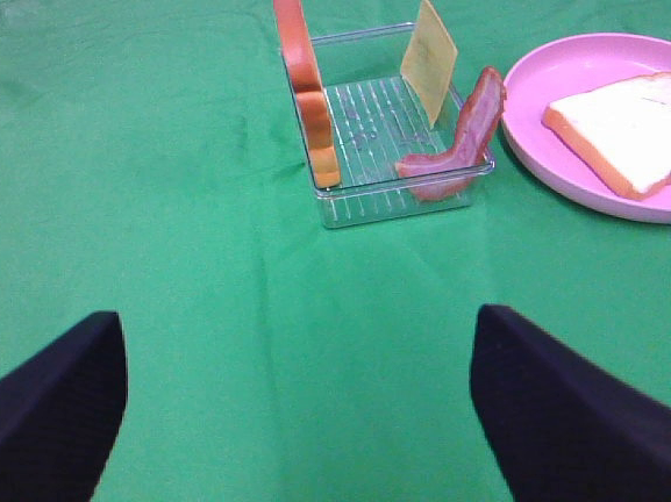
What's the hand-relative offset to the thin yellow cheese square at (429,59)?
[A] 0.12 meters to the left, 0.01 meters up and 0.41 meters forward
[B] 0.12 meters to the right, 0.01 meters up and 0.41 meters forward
B
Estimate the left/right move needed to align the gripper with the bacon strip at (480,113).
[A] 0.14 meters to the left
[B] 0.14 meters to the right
B
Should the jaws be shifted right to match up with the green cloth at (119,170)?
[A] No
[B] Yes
A
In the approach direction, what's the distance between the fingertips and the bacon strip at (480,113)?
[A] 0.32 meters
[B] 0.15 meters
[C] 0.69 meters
A
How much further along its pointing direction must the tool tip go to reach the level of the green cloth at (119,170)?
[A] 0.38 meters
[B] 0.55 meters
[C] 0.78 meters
A
